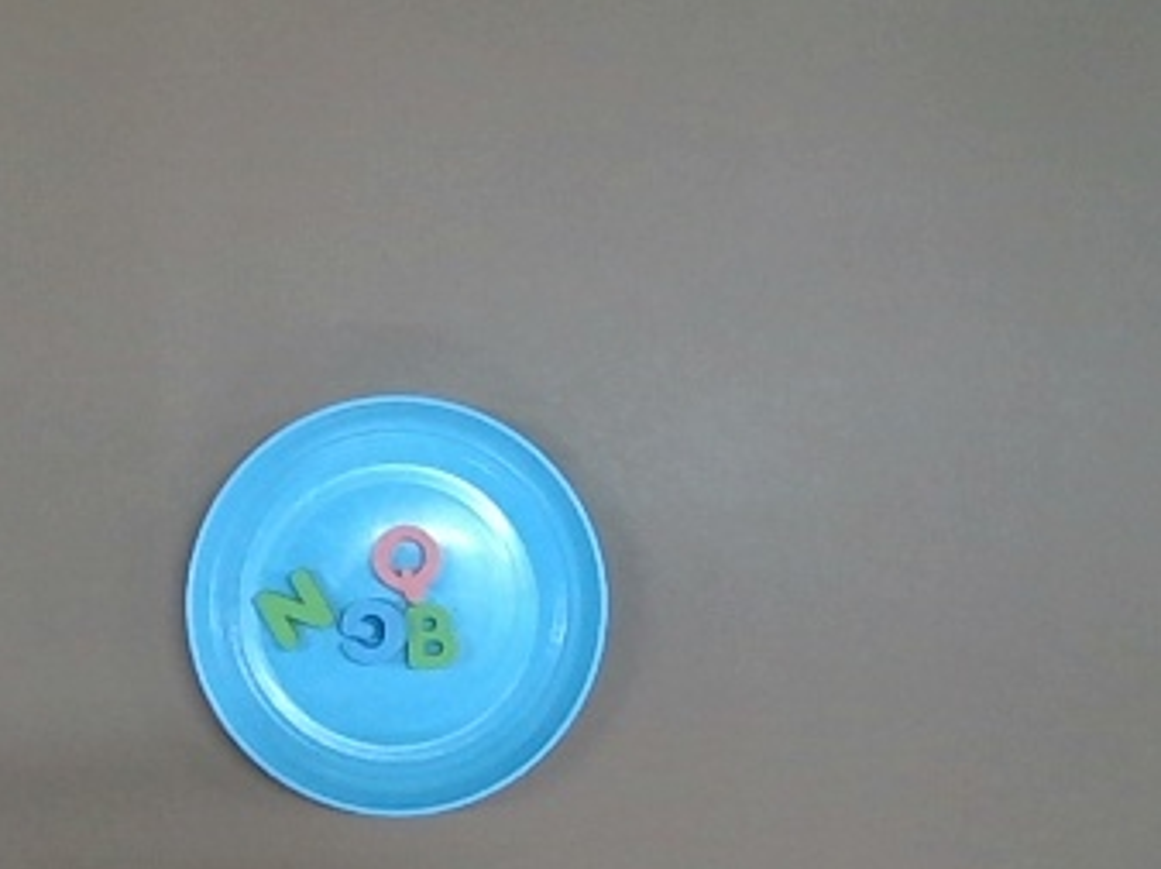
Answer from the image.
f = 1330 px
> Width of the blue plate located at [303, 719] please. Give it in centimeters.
My estimate is 20.1 centimeters.
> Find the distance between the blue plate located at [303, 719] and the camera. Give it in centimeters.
It's 64.0 centimeters away.
